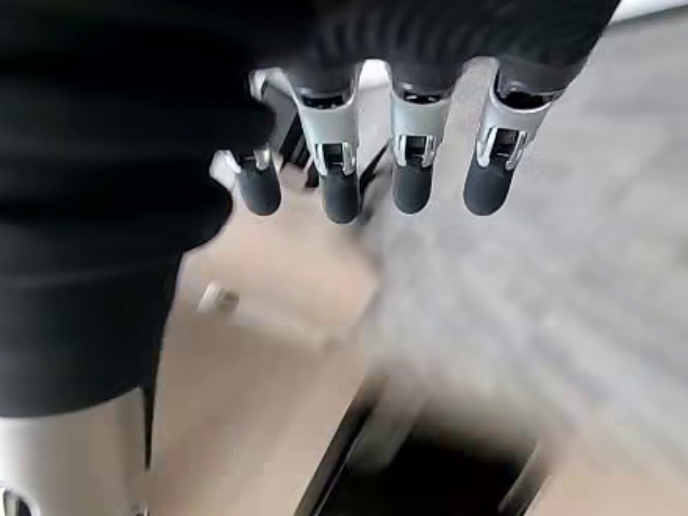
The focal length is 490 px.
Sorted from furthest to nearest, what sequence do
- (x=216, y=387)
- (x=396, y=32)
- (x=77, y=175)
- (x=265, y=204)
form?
1. (x=265, y=204)
2. (x=216, y=387)
3. (x=396, y=32)
4. (x=77, y=175)

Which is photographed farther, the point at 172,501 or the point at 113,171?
the point at 172,501

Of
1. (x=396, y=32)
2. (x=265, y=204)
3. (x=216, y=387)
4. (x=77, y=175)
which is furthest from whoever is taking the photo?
(x=265, y=204)

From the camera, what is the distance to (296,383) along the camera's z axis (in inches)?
4.62

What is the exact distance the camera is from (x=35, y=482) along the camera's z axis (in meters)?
0.059

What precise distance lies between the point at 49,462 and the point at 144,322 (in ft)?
0.071

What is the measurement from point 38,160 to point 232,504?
0.076 metres

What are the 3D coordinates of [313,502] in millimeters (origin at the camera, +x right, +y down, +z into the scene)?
(-6, 52, 99)

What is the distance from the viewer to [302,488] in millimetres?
100

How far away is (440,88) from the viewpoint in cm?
14.0

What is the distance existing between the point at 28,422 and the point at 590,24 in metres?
0.107

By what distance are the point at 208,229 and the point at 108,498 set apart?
0.136ft

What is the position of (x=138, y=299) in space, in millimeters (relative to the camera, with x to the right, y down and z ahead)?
(-25, 5, 59)

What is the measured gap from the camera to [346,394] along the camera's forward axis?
0.123 metres

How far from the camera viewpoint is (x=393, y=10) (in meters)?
0.073

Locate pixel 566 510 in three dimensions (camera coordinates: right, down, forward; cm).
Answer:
(7.7, 8.8, 16.6)

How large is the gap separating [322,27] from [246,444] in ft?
0.257

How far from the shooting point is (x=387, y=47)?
8.4 cm

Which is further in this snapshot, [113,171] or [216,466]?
[216,466]

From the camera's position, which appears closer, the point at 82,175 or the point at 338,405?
the point at 82,175

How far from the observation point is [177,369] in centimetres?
10.3

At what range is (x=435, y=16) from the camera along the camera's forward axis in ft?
0.254

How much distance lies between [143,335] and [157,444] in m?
0.042
